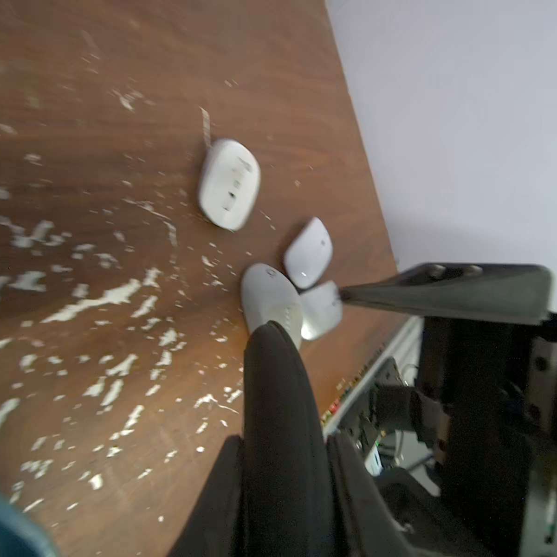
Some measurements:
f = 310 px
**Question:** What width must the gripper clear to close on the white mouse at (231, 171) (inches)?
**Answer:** About 2.5 inches, judging by the image.

